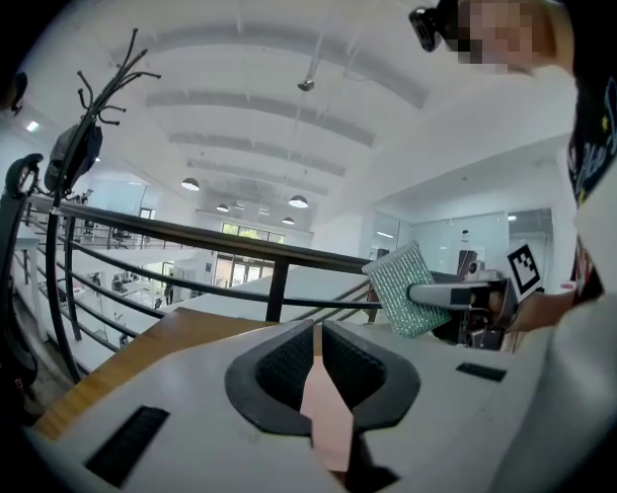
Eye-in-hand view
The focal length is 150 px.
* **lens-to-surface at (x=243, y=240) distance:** 0.6 m
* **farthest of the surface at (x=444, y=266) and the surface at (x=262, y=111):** the surface at (x=444, y=266)
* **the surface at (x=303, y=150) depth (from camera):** 3.8 m
